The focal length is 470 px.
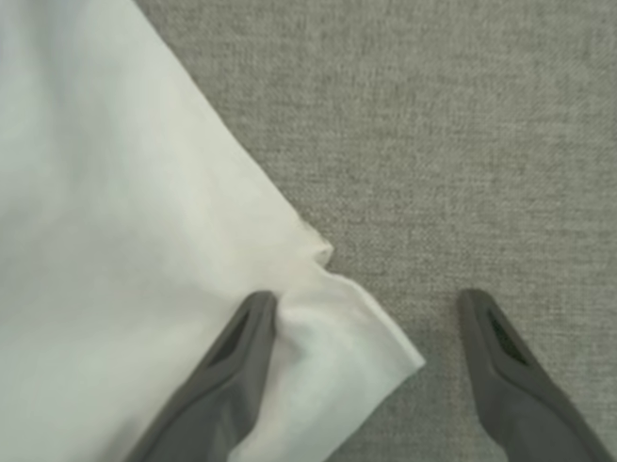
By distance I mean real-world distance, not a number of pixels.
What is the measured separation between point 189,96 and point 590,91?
0.289 feet

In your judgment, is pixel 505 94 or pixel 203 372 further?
pixel 505 94

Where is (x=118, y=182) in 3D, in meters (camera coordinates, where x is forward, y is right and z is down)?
(0.097, -0.038, -0.010)

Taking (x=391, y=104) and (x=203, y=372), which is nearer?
(x=203, y=372)

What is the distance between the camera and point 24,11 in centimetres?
9.9

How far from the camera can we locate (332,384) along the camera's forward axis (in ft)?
0.285

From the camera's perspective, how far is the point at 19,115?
0.316ft

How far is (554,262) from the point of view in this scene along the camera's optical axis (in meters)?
0.097

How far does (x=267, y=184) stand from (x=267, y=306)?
2.5cm

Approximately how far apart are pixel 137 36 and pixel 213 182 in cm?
3.5

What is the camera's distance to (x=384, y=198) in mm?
98

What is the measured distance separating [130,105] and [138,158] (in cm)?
1.1

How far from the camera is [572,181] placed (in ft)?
0.325

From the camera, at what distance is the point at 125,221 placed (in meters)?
0.096

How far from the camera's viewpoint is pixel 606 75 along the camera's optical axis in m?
0.102

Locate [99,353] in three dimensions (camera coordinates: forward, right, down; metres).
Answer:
(0.094, -0.042, 0.025)

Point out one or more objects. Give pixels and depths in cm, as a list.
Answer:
- white sleeve (30, 257): 9.5 cm
